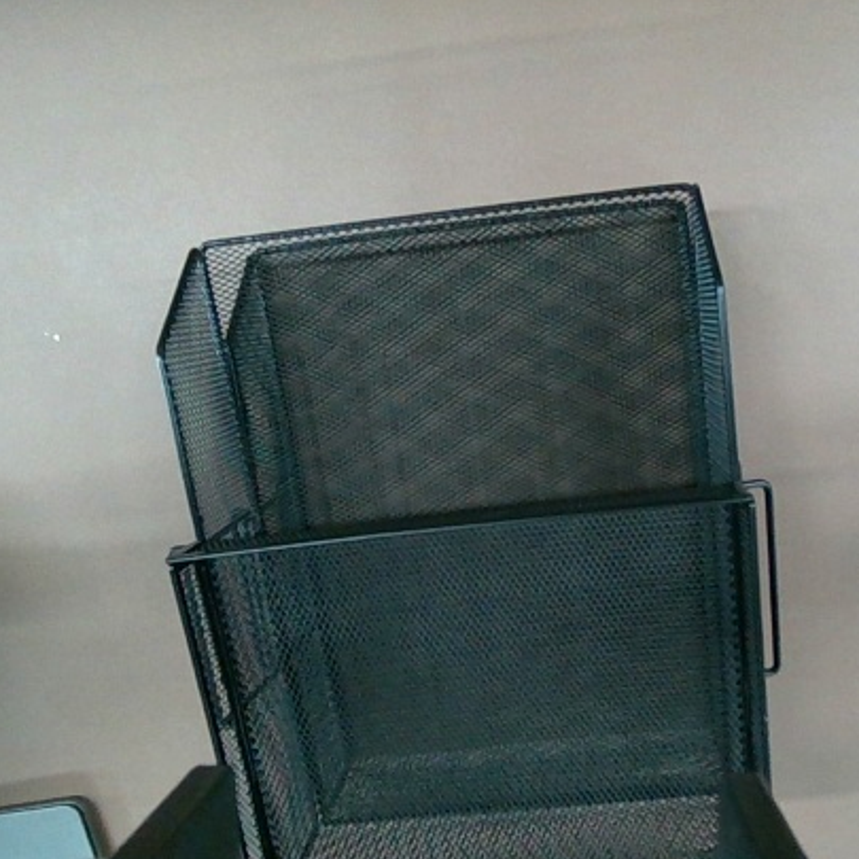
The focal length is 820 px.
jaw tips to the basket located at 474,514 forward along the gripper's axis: 21 cm
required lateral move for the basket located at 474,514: Left
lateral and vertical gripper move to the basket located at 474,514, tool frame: Left: 2 cm / up: 3 cm
